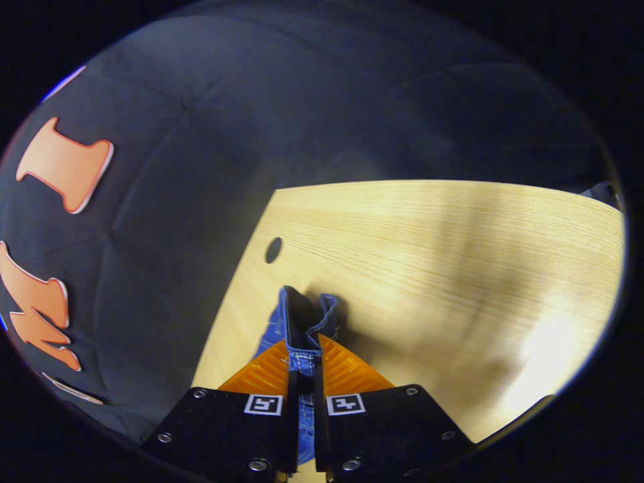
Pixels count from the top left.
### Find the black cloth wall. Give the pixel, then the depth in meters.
(153, 221), 0.338 meters

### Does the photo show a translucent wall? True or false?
False

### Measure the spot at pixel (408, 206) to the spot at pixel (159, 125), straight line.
0.501 meters

